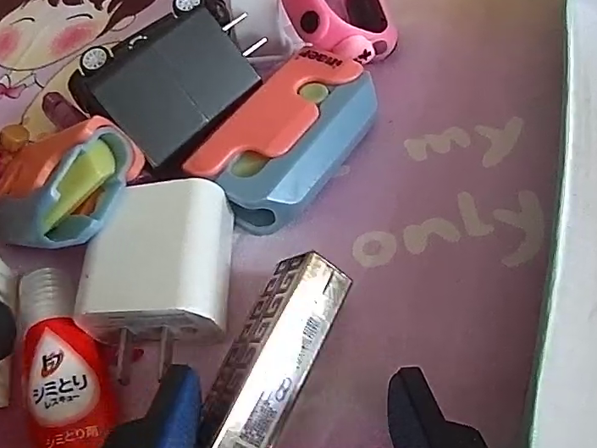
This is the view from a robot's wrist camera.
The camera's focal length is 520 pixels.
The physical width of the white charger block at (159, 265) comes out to 0.041 metres.
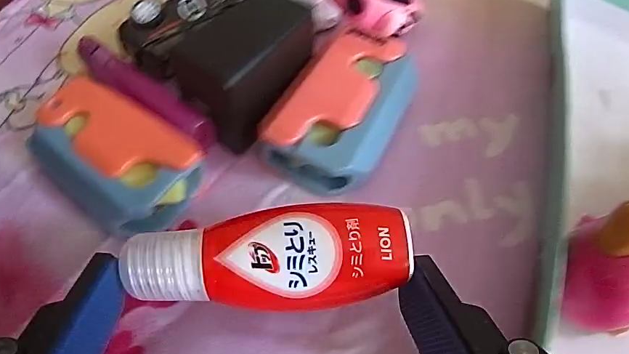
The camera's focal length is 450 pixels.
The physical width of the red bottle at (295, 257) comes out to 0.025 metres.
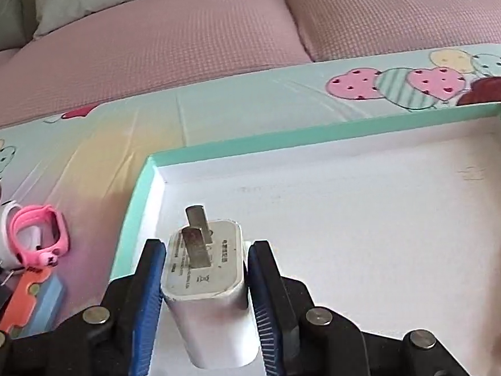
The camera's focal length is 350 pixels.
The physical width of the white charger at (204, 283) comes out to 0.024 metres.
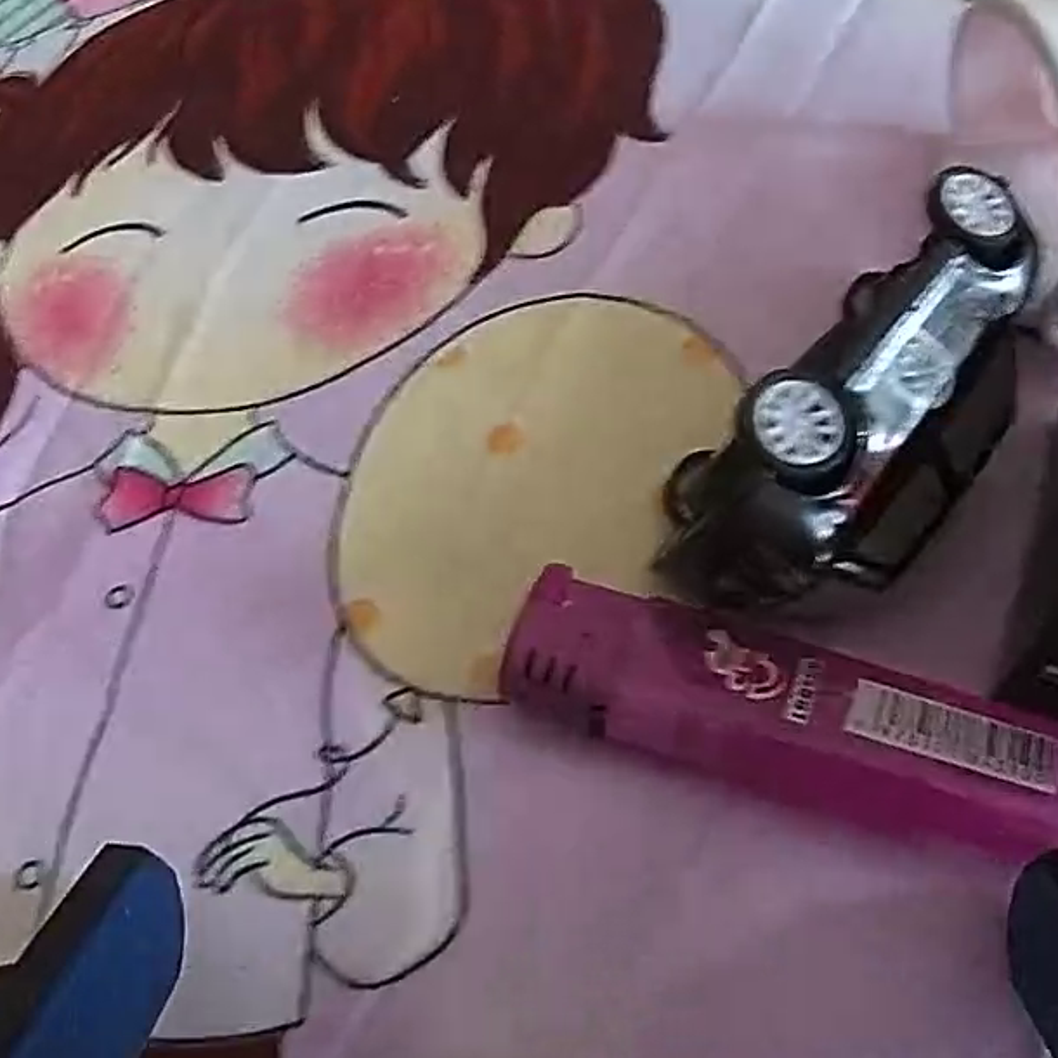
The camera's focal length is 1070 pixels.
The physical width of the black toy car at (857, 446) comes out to 0.025 metres.
